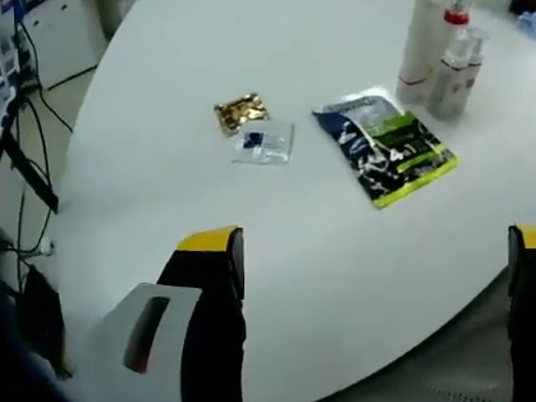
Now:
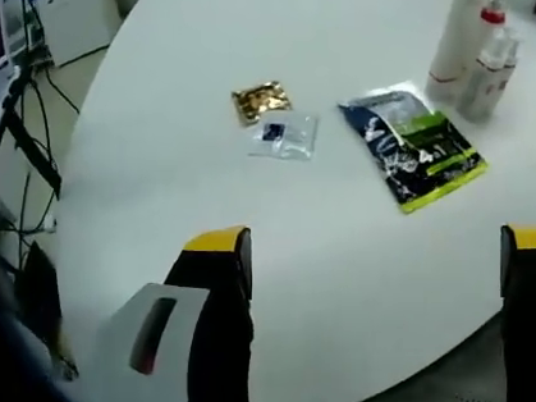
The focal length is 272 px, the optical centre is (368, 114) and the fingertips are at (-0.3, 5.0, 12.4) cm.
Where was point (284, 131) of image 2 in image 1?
[262, 139]
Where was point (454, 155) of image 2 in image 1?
[424, 152]
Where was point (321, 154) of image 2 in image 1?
[298, 158]
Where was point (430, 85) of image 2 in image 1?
[400, 88]
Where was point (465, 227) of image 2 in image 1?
[438, 220]
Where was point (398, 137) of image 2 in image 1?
[369, 139]
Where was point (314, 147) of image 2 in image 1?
[291, 152]
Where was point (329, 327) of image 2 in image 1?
[313, 322]
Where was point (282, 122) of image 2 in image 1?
[260, 130]
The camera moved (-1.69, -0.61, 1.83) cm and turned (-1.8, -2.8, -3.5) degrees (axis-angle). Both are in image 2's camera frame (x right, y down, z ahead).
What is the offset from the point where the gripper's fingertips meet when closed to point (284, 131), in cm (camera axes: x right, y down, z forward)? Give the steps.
Match in image 1: (262, 139)
Lens distortion: small
Corrected for the turn = (262, 139) rotated by (1.8, 2.8, 3.5) degrees = (276, 124)
Shift in x = 276 - 284 = -8 px, too small to triangulate
Estimated depth: about 28.0 cm
Right of the camera: about -9.0 cm
Down from the camera: about 1.8 cm
Offset = (right, down, depth) - fingertips = (-9.0, 1.8, 28.0) - (-0.3, 5.0, 12.4) = (-8.7, -3.2, 15.6) cm
Would closing now pinch that exact spot? no
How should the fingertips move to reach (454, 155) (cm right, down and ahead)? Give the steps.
Match in image 1: (424, 152)
Lens distortion: too large to triangulate
Estimated depth: about 28.5 cm
Right of the camera: about 9.4 cm
Down from the camera: about 4.5 cm
Offset = (right, down, depth) - fingertips = (9.4, 4.5, 28.5) - (-0.3, 5.0, 12.4) = (9.7, -0.5, 16.1) cm
Would closing now pinch that exact spot? no
